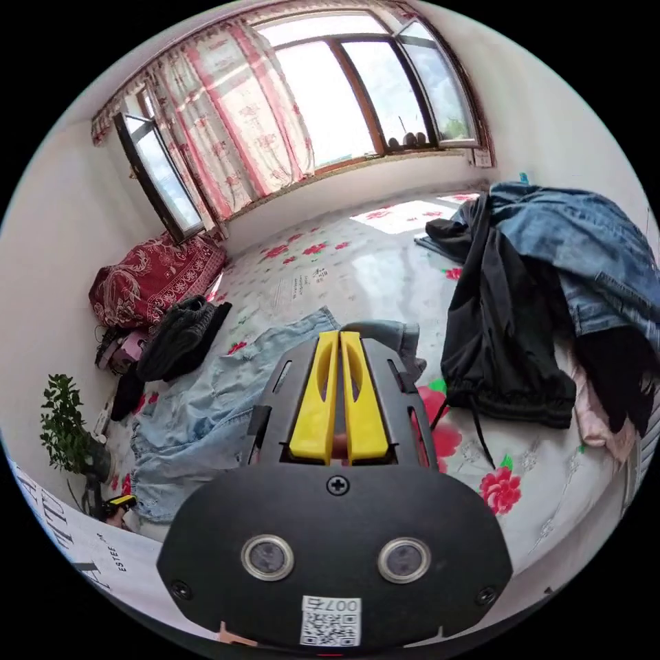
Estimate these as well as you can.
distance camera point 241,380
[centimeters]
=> The distance between the lens and point 241,380 is 48.5 centimeters.
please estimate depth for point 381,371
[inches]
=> Relative to the camera, point 381,371 sits at a depth of 3.4 inches.
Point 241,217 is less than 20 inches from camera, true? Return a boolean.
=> false
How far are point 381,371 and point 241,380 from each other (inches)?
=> Measured in 3D, the distance from point 381,371 to point 241,380 is 19.3 inches.
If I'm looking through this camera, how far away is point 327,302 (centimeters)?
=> Point 327,302 has a depth from the camera of 59.6 centimeters.
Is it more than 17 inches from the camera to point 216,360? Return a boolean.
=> true
